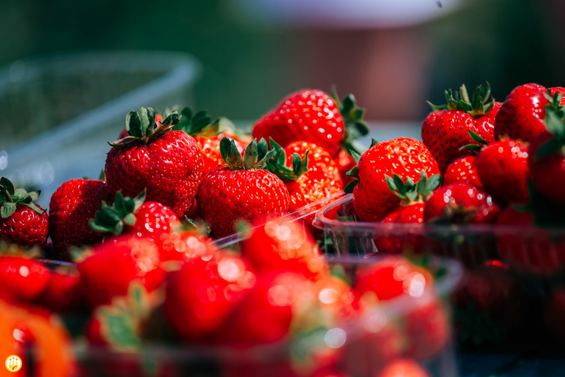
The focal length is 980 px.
Q1. How far is the ripe red strawberry seen at 312,120 away from the surface at 466,257? A rough figure will do. Reply in plain English.
A1. The segment joining the ripe red strawberry seen at 312,120 and the surface at 466,257 has a length of 135mm.

Q2. What is the depth value of the green strawberry calyx seen at 145,126? A rough figure will do. Reply in plain English.
A2. The camera sees the green strawberry calyx seen at 145,126 at a depth of 351mm.

Q3. what depth is the ripe red strawberry seen at 312,120 at
A rough figure will do. Reply in plain English.
A3. The ripe red strawberry seen at 312,120 lies at roughly 414mm from the camera.

Q4. How far are the surface at 121,171 and the green strawberry calyx seen at 145,126 from each other? A rough figure will do. Reply in plain English.
A4. The estimated distance from the green strawberry calyx seen at 145,126 to the surface at 121,171 is 18mm.

Q5. Does the surface at 171,148 or the surface at 466,257 sit farther from the camera? Reply in plain English.
A5. Of the surface at 171,148 and the surface at 466,257, the one farther from the camera is the surface at 171,148.

Q6. Camera distance of the surface at 507,267? A rough figure will do. Reply in plain English.
A6. The surface at 507,267 appears at a camera distance of 295mm.

Q7. Where along the depth axis is the surface at 121,171, counting from the camera? A rough figure will do. Reply in plain English.
A7. Relative to the camera, the surface at 121,171 sits at a depth of 348mm.

